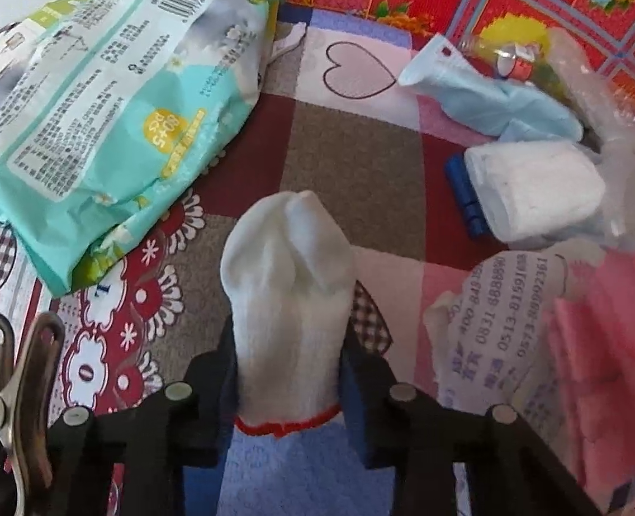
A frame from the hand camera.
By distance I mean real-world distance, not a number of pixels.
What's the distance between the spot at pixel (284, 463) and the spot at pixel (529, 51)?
306 mm
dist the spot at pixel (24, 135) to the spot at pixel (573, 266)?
255 mm
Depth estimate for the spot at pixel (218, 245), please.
146 mm
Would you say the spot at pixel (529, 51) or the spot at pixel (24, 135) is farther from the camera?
the spot at pixel (529, 51)
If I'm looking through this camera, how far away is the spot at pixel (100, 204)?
127 mm
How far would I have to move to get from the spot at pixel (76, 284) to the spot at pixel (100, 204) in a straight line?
37 mm
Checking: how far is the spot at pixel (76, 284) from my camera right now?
122 mm
